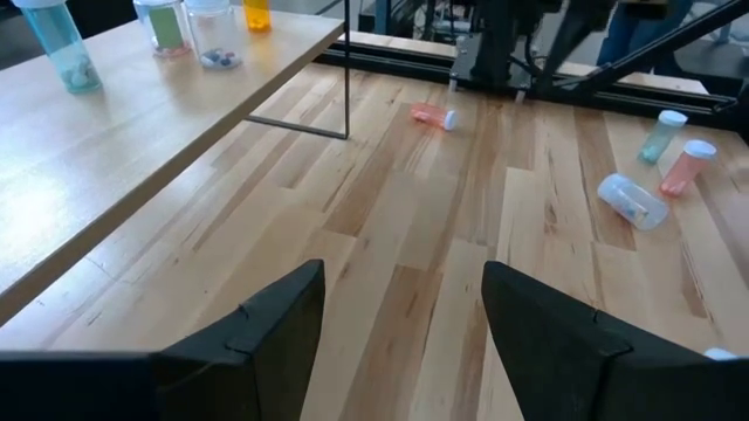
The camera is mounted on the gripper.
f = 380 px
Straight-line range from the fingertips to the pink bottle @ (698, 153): 436 mm.
